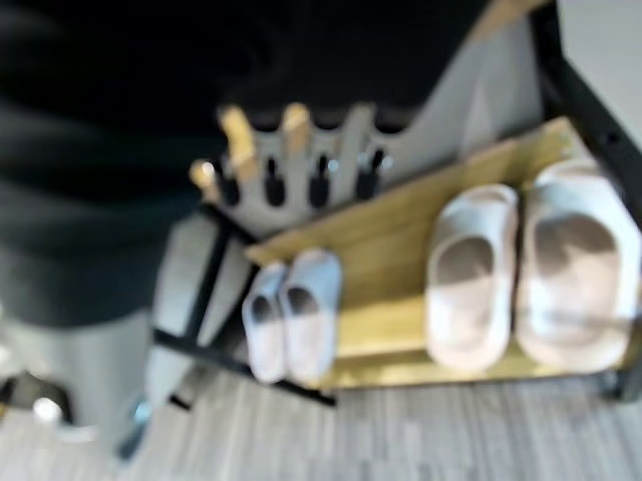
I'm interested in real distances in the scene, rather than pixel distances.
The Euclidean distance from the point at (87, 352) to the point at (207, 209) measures 66.3cm.
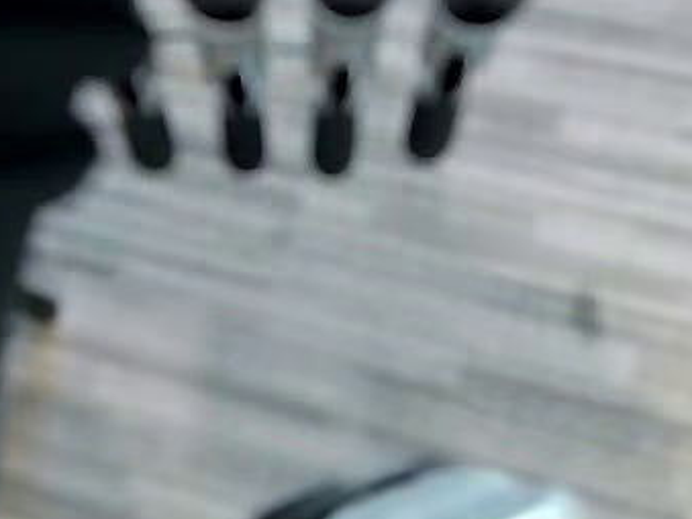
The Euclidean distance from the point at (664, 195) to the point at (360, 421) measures 37.8cm.
